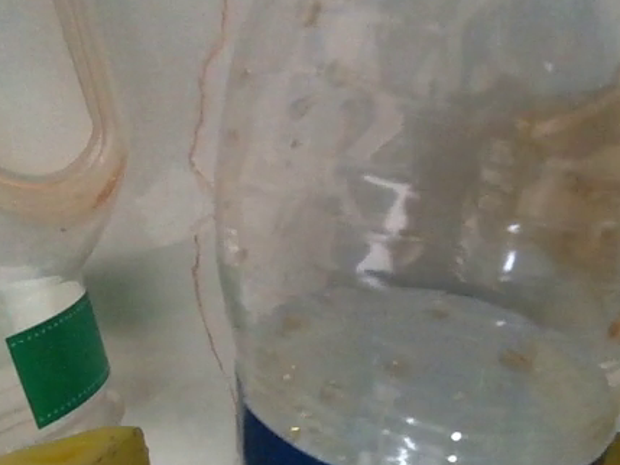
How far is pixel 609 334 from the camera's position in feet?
0.340

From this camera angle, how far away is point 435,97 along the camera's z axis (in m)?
0.104

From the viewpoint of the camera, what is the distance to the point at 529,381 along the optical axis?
7.1 centimetres

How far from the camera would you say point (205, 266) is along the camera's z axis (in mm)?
129

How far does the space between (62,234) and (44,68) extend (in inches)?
1.45

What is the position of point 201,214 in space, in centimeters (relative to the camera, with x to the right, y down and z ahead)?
(-2.3, -0.4, 12.5)

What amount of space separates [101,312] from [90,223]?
0.022 m

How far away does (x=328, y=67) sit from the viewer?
0.355ft

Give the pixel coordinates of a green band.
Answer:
(38, 340)

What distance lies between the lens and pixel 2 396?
0.106 m

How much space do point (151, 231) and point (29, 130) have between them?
0.035 metres

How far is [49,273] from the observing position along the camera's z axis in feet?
0.467

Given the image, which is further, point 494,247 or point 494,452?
point 494,247

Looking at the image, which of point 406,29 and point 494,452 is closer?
point 494,452

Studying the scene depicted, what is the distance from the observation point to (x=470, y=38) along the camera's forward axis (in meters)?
0.099

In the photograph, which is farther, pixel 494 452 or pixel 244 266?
pixel 244 266

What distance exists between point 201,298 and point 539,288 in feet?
0.241

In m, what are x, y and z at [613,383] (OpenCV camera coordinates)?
(0.060, 0.030, 0.105)
